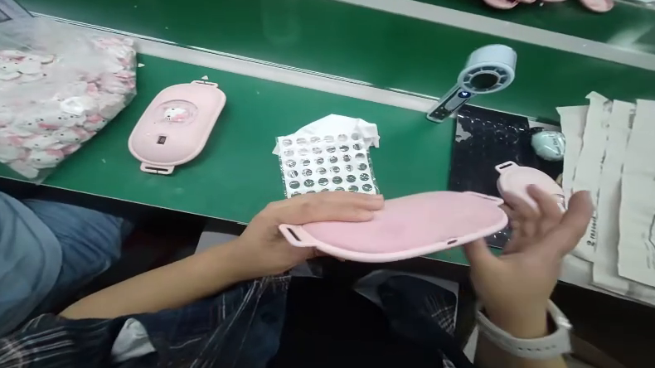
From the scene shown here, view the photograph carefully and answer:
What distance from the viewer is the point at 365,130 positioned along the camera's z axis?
14.37 inches

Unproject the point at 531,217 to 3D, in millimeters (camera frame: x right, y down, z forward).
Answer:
(204, 44, 267)

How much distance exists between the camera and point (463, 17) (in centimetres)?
56.3

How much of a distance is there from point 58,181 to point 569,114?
2.533ft

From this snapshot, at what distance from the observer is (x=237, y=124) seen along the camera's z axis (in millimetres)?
374

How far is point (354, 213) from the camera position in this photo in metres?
0.187

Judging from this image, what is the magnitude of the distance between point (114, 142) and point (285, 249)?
1.087 ft

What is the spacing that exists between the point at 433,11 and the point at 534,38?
0.813 ft

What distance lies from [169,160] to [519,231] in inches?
16.54

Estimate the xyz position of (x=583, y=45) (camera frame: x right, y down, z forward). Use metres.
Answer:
(0.616, -0.438, 0.578)

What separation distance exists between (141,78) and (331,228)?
0.436 m

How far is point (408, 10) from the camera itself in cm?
55.7

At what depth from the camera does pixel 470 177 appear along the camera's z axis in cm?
38.9

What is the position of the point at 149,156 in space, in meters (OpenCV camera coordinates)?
(-0.227, -0.047, 0.323)

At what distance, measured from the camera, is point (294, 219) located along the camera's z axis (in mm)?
193

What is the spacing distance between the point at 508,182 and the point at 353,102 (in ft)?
0.918

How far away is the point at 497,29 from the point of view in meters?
0.555

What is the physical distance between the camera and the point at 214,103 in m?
0.353
